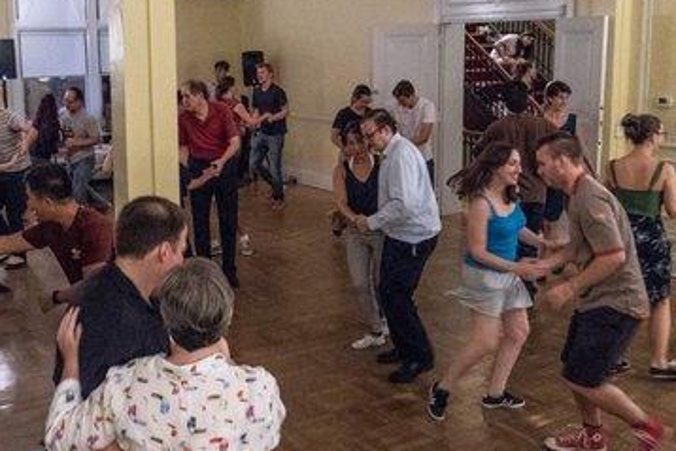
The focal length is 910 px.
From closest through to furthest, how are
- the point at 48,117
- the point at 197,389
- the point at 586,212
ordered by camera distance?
the point at 197,389 < the point at 586,212 < the point at 48,117

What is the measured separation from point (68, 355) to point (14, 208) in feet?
17.5

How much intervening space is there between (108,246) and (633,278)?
199 centimetres

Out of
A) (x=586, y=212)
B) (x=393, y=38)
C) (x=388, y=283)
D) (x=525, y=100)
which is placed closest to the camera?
(x=586, y=212)

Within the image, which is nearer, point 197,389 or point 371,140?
point 197,389

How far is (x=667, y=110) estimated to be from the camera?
7.16m

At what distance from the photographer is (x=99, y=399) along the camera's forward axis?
187 cm

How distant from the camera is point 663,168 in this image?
4591mm

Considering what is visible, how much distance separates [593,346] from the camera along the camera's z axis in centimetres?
356

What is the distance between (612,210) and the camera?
3.44 metres

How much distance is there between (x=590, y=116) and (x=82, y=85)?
700cm

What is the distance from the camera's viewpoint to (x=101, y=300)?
6.80ft

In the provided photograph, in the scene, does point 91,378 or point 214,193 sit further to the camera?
point 214,193

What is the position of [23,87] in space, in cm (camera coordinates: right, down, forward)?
(-387, -170, 1113)

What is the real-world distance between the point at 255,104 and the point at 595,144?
447 cm

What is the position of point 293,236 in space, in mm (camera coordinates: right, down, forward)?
(-417, 106, 8559)

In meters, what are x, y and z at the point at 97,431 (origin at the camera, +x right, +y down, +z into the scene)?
(-0.49, 0.42, 1.85)

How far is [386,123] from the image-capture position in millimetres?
4756

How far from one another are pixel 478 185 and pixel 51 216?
1.79 meters

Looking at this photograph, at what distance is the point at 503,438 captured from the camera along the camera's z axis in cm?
412

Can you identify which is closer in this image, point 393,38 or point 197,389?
point 197,389

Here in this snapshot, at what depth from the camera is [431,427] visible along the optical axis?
4.25 m

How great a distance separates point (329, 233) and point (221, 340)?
22.2 ft
